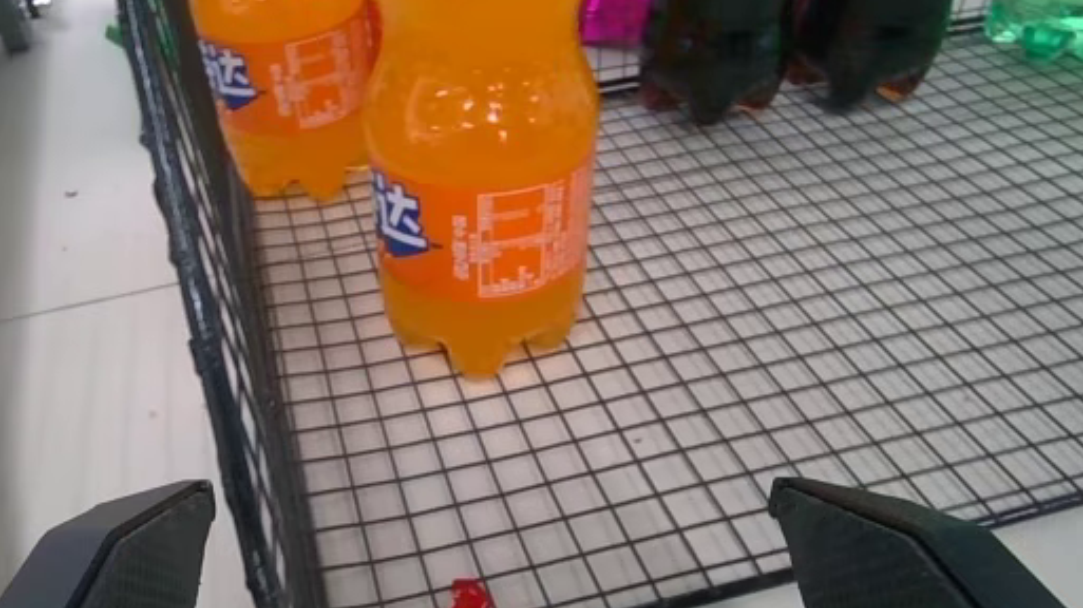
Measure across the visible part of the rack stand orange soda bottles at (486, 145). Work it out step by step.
True size ≈ 5.8 cm
Endpoints: (368, 145), (596, 145)
Size in pixels = 596 - 368 = 228 px
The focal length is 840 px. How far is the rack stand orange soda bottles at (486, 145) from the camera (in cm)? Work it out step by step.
Distance = focal length * true size / size in pixels = 840 * 5.8 / 228 = 21.4 cm
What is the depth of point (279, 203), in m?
0.331
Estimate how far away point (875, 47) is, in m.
0.325
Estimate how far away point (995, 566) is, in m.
0.072
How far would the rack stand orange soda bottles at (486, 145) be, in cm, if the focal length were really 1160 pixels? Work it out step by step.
Distance = focal length * true size / size in pixels = 1160 * 5.8 / 228 = 29.5 cm
